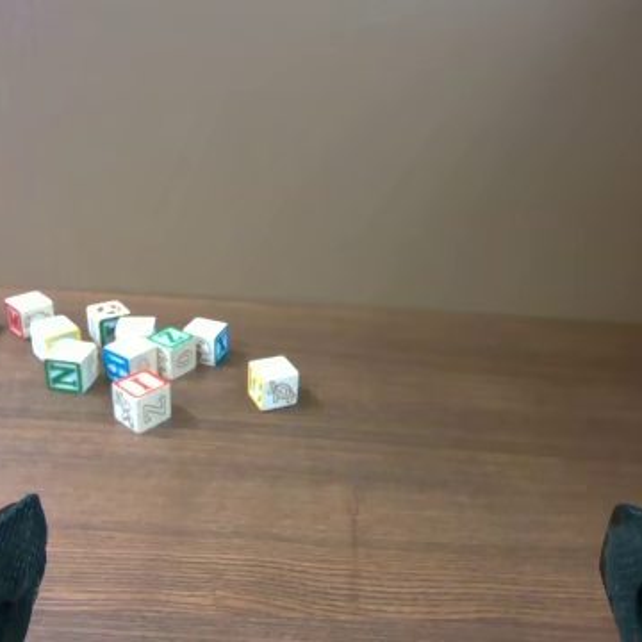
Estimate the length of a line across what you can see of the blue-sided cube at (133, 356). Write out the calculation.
Actual span ≈ 4.1 cm
Endpoints: (103, 364), (155, 351)
Span in pixels = √((155 - 103)² + (364 - 351)²) = 54 px
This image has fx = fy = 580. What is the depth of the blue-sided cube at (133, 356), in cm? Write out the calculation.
Depth = focal length × actual span / span in pixels = 580 × 4.1 / 54 = 44.0 cm
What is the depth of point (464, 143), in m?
0.58
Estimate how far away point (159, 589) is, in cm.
29.3
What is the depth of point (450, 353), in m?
0.56
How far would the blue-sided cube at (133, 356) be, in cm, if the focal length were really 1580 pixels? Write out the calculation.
Depth = focal length × actual span / span in pixels = 1580 × 4.1 / 54 = 120.0 cm
